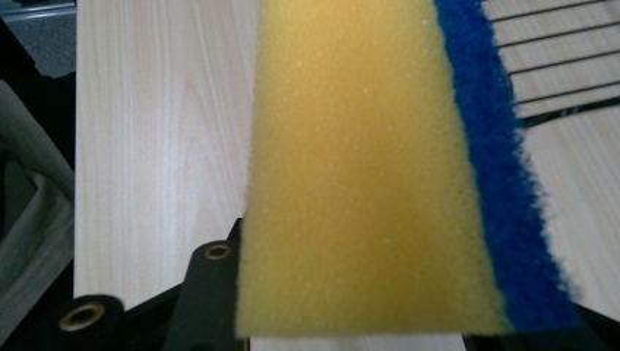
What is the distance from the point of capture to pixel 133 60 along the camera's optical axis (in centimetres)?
20.9

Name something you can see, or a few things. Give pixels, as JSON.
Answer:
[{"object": "sponge", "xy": [364, 183]}]

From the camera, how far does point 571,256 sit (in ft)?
0.559

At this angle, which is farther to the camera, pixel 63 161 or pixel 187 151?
pixel 63 161

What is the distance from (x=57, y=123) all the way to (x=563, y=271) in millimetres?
403

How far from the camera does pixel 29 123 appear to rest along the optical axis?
28.0 centimetres

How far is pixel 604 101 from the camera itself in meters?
0.203

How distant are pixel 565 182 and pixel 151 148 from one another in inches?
9.63

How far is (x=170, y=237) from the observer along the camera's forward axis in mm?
171

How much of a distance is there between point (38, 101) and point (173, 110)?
200 millimetres

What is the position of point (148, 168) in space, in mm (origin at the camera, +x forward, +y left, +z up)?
(184, 94, 4)

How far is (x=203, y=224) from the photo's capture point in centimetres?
17.4

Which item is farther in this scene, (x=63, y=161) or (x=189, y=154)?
(x=63, y=161)

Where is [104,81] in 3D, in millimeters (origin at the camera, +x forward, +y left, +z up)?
(203, 132, 61)

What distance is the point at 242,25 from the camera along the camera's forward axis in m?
0.220

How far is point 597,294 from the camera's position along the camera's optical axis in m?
0.164

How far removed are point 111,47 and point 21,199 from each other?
0.147 m
